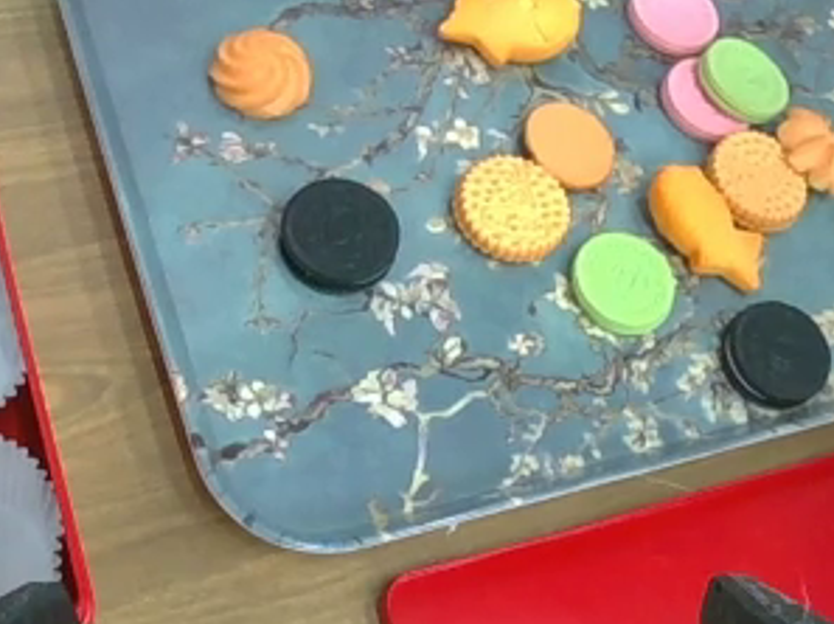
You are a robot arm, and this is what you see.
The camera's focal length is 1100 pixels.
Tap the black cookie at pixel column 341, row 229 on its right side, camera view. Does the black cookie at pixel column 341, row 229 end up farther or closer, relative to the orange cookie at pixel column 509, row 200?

farther

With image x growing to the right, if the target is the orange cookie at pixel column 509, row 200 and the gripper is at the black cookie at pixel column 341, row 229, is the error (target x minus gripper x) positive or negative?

positive

